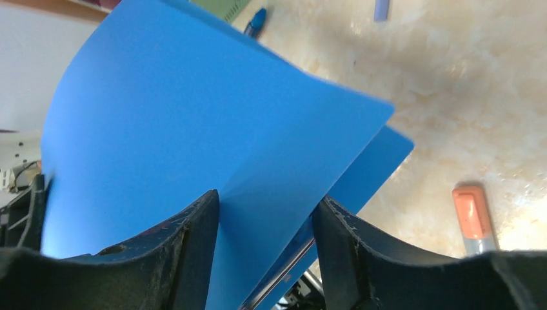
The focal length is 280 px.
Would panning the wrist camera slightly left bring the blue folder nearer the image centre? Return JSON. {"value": "yes"}
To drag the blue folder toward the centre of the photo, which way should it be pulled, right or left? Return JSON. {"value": "right"}
